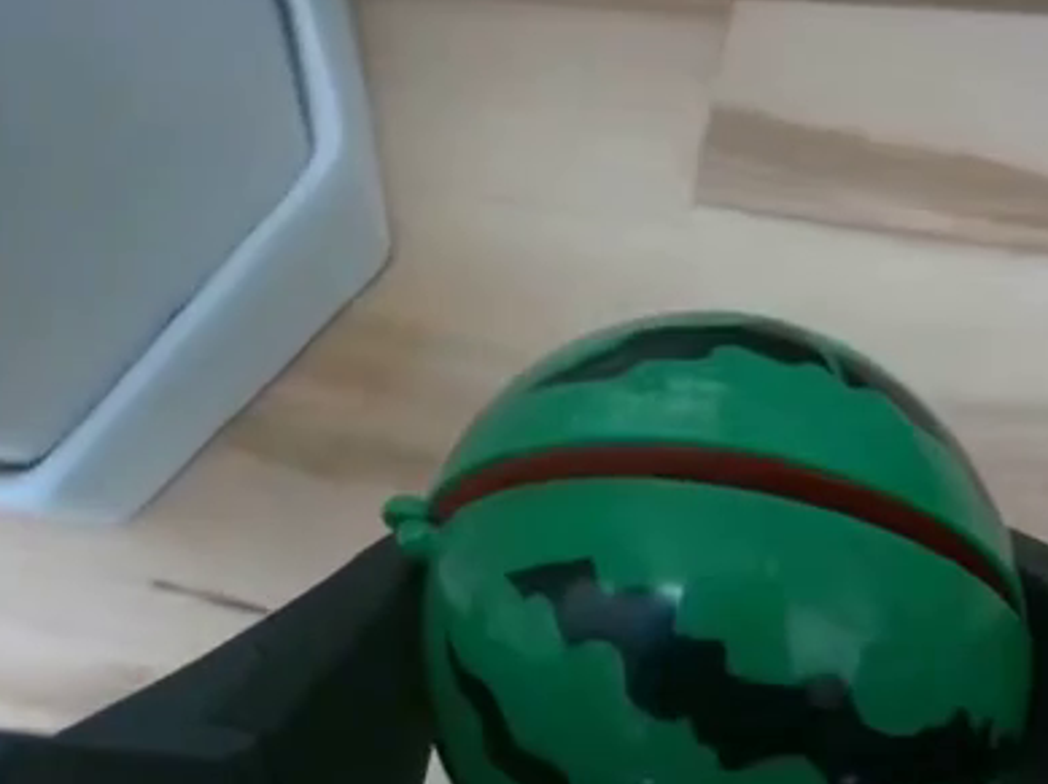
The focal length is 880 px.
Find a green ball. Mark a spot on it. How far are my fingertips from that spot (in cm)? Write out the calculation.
Where the fingertips would meet: at (700, 548), depth ≈ 10.9 cm
Green ball: at (728, 639), depth ≈ 6.5 cm
Ahead = object depth - fingertip depth = 6.5 - 10.9 = -4.4 cm
Right of the fingertips ≈ -0.2 cm
Down from the fingertips ≈ -0.1 cm
Straight-line distance = sqrt(ahead^2 + right^2 + down^2) = sqrt((-4.4)^2 + (-0.2)^2 + (-0.1)^2) = 4.4 cm
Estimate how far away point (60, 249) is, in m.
0.11
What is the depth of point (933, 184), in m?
0.14
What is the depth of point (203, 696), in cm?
6.3
